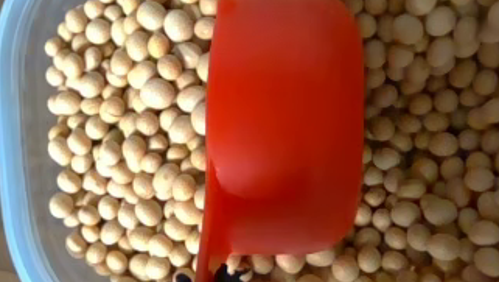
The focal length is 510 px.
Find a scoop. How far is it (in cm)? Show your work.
Location: (283, 94)
Edges: (208, 155), (361, 165)
Apparent size = √((361 - 208)² + (165 - 155)²) = 153 px
Actual size ≈ 3.1 cm
Depth = focal length × actual size / apparent size = 510 × 3.1 / 153 = 10.3 cm
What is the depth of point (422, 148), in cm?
12.1
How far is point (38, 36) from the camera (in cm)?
14.6
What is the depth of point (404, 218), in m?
0.119
